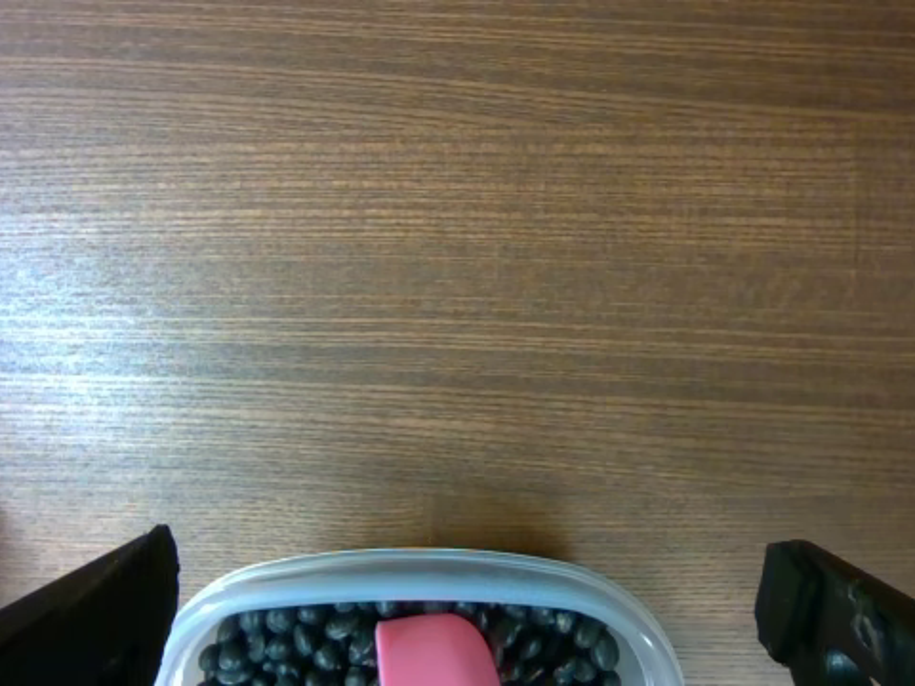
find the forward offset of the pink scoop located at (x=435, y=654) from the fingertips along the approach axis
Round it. I'd say 2 in.
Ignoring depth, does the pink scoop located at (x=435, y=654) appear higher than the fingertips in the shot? No.
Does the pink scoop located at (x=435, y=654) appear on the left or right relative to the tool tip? Left, I think.
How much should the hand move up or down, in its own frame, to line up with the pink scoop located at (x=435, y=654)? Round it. Shift 4 in down.
